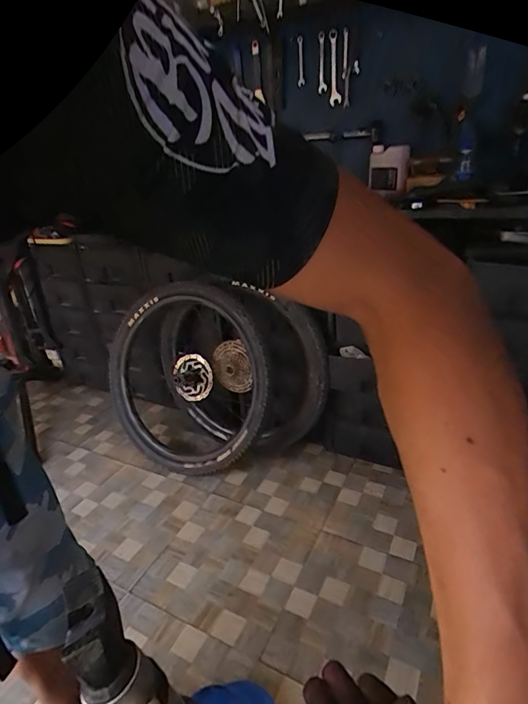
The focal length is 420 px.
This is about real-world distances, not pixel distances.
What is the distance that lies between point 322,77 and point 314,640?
1.632 m

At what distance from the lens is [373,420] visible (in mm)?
1336

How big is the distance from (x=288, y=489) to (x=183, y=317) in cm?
73.1

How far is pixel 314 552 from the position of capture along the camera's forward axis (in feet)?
3.860

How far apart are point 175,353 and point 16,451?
3.321 ft

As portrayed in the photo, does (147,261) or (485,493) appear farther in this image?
(147,261)

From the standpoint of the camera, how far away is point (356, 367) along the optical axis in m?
1.324

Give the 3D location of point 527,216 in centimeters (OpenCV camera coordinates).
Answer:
(62.0, -31.8, 98.2)

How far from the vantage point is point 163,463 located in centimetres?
151.3

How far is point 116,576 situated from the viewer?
1151mm

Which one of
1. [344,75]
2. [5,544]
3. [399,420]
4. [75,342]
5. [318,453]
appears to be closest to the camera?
[399,420]

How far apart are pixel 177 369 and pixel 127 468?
1.428 feet

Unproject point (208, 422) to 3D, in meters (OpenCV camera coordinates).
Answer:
(-0.212, 0.272, 1.609)

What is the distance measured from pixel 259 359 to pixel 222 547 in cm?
57.0

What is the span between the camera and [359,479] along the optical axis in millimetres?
1421

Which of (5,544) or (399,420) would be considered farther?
(5,544)

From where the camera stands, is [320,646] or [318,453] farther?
[318,453]

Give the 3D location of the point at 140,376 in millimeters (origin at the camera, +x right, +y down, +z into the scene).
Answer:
(-581, 116, 1969)

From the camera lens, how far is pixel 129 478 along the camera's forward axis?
1.520m

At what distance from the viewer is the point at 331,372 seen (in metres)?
1.351

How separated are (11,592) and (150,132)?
24.73 inches

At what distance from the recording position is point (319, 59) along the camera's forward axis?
135.5 centimetres

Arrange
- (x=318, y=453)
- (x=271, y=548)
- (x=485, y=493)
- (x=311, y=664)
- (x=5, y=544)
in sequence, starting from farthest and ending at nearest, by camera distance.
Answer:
1. (x=318, y=453)
2. (x=271, y=548)
3. (x=311, y=664)
4. (x=5, y=544)
5. (x=485, y=493)
